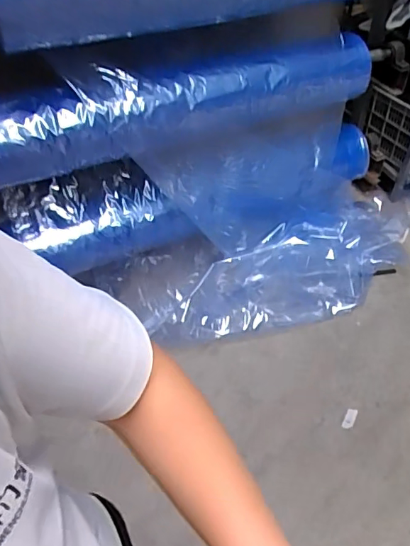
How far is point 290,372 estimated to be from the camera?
1.581 m

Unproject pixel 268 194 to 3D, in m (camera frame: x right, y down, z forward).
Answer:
(0.228, -0.283, 1.702)

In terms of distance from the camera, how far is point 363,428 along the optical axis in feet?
4.854

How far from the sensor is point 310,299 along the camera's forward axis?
171.7 centimetres

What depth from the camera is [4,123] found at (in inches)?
46.95

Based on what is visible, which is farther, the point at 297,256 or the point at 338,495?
the point at 297,256

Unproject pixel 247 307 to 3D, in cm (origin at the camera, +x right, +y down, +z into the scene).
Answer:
(15.3, 11.8, 169.7)

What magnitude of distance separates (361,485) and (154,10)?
1.369 meters

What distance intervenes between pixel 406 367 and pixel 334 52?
1.048 m

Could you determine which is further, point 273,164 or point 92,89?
point 273,164

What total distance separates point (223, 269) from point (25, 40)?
37.90 inches

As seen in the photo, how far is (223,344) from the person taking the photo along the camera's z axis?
162.4cm

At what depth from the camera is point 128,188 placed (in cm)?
156.6

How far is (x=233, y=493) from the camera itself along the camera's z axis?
361mm

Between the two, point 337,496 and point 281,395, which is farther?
point 281,395

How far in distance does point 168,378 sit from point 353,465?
4.051ft

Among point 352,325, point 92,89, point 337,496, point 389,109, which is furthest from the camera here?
point 389,109

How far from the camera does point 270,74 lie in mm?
1395

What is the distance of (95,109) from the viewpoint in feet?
4.118

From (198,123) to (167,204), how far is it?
33.5cm

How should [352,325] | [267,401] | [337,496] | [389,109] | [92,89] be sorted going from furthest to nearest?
[389,109]
[352,325]
[267,401]
[337,496]
[92,89]

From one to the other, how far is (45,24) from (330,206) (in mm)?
1213

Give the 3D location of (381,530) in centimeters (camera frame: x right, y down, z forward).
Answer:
(47.2, 68.5, 130.8)
